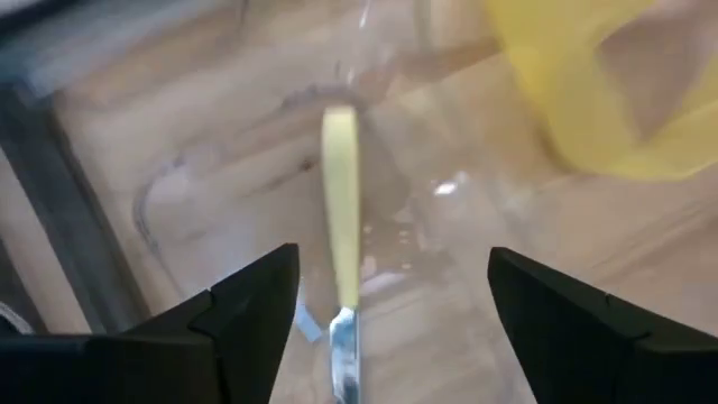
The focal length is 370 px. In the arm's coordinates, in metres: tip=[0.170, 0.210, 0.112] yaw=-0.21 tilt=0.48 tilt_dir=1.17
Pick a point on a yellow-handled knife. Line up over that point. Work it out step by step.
Yellow-handled knife: pixel (340, 269)
Where the gripper would land: (361, 259)
Gap right in the picture ≈ -0.013 m
Gap up in the picture ≈ -0.007 m
Picture right, in the arm's axes = (cos(yaw), sin(yaw)) = (cos(-0.21), sin(-0.21)) = (0.978, -0.208)
Picture up, in the arm's axes = (-sin(yaw), cos(yaw)) = (0.208, 0.978)
Move = gap right * picture right + gap up * picture up = -0.013 * (0.978, -0.208) + (-0.007) * (0.208, 0.978) = (-0.014, -0.004) m
New position = tip + move = (0.170, 0.210) + (-0.014, -0.004) = (0.156, 0.206) m
Length of the move = sqrt((-0.014)^2 + (-0.004)^2) = 0.015 m
Lined up before moving (within 0.02 m)? 0.015 < 0.02, so yes
